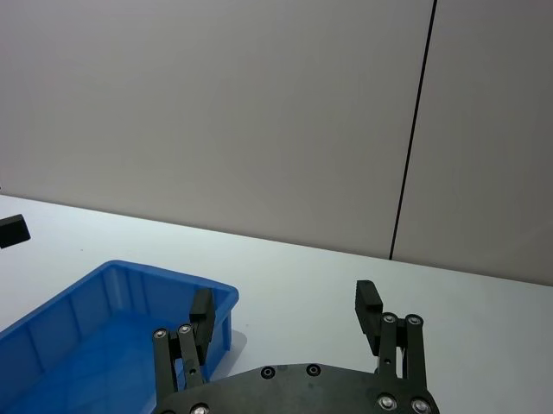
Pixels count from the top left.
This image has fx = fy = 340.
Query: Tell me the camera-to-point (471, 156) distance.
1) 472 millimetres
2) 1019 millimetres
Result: 1) 472 millimetres
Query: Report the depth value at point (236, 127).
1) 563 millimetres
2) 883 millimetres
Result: 1) 563 millimetres
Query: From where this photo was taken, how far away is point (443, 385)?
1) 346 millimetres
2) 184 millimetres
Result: 1) 346 millimetres
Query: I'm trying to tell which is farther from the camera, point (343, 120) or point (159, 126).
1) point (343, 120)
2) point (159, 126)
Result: 2) point (159, 126)
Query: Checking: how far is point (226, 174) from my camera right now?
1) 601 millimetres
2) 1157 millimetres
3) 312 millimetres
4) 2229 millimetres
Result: 1) 601 millimetres
